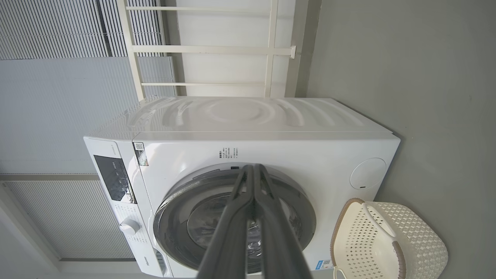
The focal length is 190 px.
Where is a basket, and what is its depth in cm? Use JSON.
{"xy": [383, 246], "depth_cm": 54.9}
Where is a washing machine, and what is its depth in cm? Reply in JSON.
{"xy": [171, 150], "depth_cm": 43.2}
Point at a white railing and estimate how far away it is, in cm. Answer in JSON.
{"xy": [135, 49], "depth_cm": 92.4}
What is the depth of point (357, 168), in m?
0.49
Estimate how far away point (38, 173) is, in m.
1.29
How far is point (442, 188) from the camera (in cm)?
37.6
